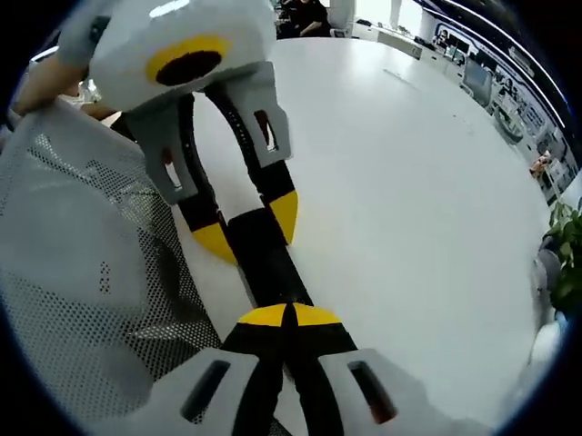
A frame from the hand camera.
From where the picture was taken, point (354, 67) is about 0.352 m away.
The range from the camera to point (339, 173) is 0.191 m.
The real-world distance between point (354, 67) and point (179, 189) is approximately 0.501 m.
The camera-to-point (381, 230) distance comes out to 0.163 m.
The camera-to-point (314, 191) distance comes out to 0.182 m.
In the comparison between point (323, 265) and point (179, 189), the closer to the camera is point (179, 189).
